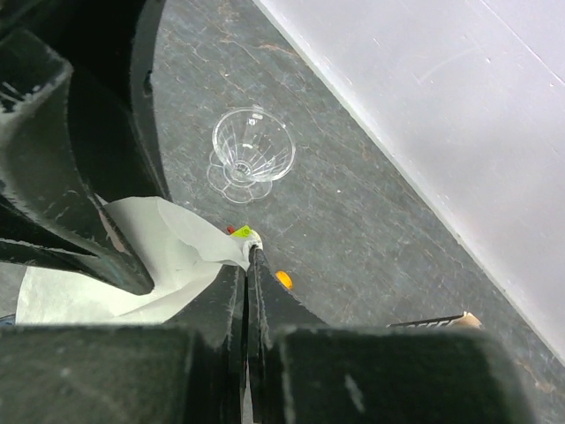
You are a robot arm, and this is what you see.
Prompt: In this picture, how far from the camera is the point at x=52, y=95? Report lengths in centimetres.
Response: 7.0 cm

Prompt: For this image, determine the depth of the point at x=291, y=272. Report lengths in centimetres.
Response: 50.4 cm

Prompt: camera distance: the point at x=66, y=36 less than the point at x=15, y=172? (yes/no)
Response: No

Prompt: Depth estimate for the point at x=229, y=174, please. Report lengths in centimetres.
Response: 52.4 cm

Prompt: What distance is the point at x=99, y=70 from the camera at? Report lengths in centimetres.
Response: 10.9 cm

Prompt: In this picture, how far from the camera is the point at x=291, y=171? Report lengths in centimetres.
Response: 56.9 cm

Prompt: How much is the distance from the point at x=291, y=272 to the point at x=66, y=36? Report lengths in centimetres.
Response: 42.8 cm

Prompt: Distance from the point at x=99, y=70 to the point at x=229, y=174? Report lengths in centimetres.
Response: 41.6 cm

